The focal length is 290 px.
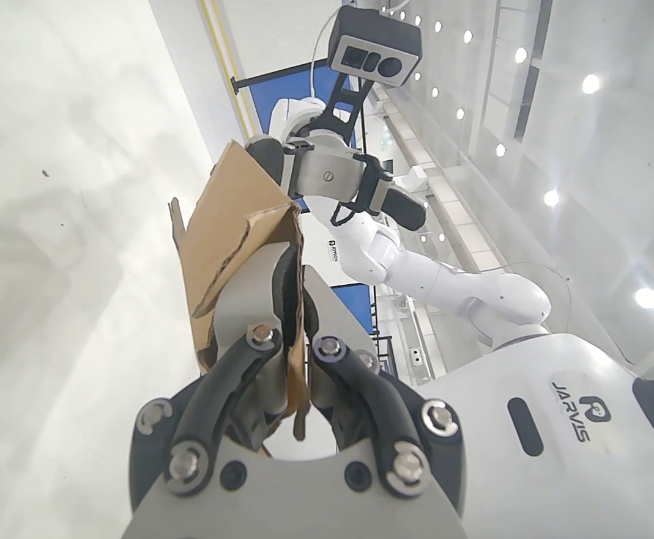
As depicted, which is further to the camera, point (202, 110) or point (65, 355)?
point (202, 110)

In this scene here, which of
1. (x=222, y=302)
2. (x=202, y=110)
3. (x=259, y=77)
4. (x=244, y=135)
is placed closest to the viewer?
(x=222, y=302)

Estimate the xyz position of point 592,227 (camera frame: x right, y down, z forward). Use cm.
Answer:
(329.9, -52.8, 374.5)

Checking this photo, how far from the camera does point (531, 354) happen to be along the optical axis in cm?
43.1

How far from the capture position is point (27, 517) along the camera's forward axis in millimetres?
166

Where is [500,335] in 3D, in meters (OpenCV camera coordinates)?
(0.313, 0.119, 0.549)

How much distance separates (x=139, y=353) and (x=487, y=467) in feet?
1.46

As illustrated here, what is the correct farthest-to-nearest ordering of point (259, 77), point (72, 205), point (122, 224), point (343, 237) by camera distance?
point (259, 77)
point (343, 237)
point (122, 224)
point (72, 205)

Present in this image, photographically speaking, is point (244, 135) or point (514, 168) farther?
point (514, 168)

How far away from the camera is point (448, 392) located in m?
0.46

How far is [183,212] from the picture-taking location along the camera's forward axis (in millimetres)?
449

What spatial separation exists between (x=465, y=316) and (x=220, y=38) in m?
2.81

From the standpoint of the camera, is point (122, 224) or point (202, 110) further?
point (202, 110)

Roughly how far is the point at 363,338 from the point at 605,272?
4.97 meters

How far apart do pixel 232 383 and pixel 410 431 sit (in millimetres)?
45

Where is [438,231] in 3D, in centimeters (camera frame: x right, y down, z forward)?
(229.9, -77.9, 626.3)

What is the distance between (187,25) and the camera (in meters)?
1.87

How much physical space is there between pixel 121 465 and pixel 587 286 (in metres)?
5.20

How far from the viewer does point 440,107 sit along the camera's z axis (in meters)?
6.17

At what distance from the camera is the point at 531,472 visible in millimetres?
341

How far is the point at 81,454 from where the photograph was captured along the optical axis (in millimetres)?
223

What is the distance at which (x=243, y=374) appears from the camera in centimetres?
7.9

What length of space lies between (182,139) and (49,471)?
469 millimetres
